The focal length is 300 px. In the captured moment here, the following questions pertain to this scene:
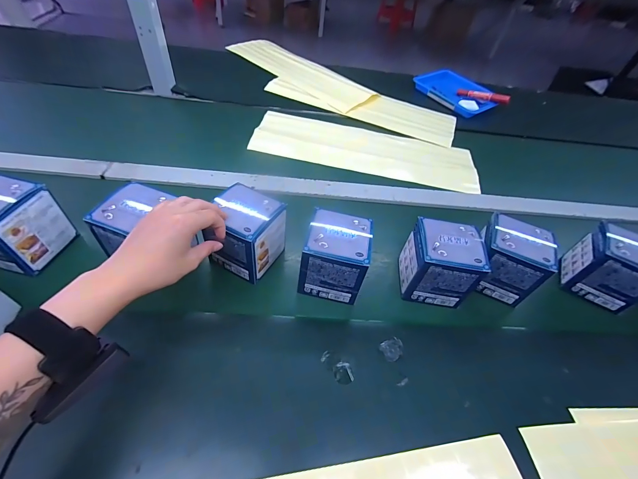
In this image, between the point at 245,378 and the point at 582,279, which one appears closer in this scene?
the point at 245,378

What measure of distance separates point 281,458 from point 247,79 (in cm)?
84.3

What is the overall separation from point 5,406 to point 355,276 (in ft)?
1.002

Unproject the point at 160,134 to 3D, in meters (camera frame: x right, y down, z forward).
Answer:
(-0.346, -0.230, 0.656)

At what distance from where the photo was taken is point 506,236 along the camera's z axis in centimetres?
40.4

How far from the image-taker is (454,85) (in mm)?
945

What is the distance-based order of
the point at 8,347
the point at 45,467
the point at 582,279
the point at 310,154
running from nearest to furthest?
the point at 8,347 < the point at 45,467 < the point at 582,279 < the point at 310,154

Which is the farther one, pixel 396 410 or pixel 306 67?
pixel 306 67

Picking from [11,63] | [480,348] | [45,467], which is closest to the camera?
[45,467]

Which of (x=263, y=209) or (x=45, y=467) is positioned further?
(x=263, y=209)

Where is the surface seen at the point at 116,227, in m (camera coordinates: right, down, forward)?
(-0.233, -0.014, 0.345)

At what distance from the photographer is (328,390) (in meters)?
0.338

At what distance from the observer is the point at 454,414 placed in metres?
0.336

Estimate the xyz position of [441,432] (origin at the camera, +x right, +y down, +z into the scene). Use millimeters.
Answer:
(132, 207, 323)

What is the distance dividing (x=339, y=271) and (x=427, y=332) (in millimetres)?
150

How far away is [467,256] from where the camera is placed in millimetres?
373

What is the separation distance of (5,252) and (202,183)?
27.5 centimetres

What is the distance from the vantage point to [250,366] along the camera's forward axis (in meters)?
0.346

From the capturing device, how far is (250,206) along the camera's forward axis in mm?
392

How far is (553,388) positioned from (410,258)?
228 mm

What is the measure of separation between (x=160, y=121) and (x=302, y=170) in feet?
1.116

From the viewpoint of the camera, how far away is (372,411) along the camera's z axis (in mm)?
329

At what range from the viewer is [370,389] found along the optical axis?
13.50 inches
